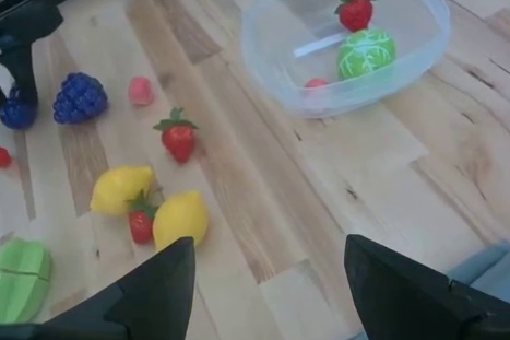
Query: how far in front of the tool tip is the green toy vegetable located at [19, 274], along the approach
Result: Something like 6.2 in.
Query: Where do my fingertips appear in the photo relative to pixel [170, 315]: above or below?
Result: The fingertips appear above pixel [170, 315] in the photo.
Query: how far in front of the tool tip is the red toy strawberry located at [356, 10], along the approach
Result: Something like 11.3 in.
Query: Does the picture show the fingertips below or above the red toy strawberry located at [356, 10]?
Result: The fingertips appear below the red toy strawberry located at [356, 10] in the picture.
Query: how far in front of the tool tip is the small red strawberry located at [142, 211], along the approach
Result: Something like 7.1 in.
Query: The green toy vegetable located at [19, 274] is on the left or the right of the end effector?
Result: Looks like left.
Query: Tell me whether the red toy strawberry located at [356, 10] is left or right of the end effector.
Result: Right for the red toy strawberry located at [356, 10].
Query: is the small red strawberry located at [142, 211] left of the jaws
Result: yep
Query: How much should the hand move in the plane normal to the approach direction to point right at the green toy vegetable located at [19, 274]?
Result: To center the green toy vegetable located at [19, 274] on the tool axis, the gripper moves 7.7 in to the left and 4.7 in down.
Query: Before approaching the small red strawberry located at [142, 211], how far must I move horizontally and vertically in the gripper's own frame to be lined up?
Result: You'd move 3.6 in to the left and 2.7 in down.
